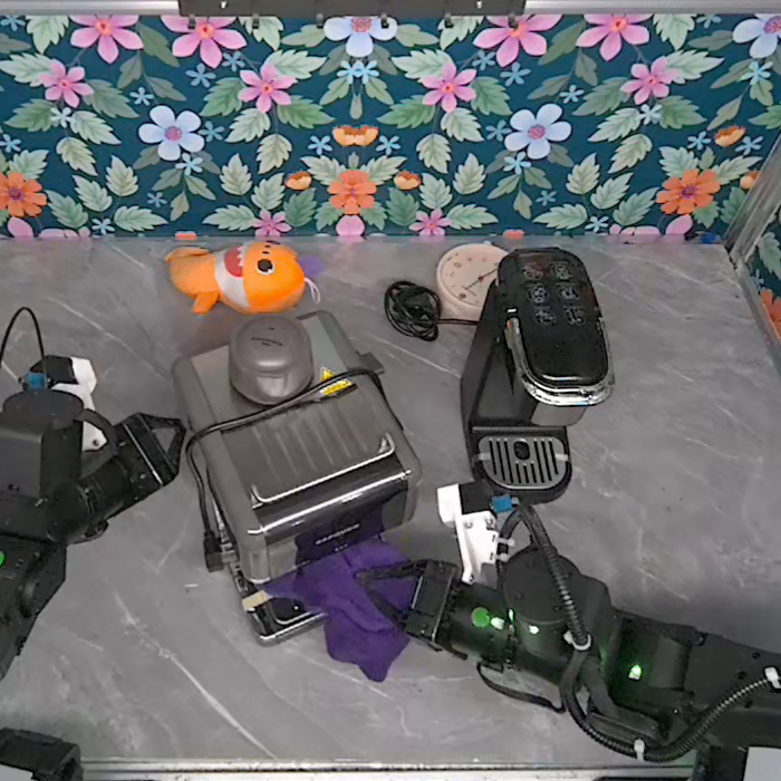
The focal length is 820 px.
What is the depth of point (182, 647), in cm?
86.3
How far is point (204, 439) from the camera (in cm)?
71.0
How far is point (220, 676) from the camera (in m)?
0.84
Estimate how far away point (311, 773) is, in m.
0.79
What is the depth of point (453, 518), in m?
0.72
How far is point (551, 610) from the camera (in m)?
0.58
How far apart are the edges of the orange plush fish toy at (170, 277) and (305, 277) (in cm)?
19.7
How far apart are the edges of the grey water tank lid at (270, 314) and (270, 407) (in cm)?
8.3
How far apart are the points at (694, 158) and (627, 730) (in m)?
0.83
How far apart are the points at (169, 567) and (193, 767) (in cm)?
20.1
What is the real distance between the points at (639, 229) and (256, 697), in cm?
87.5
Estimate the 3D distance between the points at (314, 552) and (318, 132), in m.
0.60
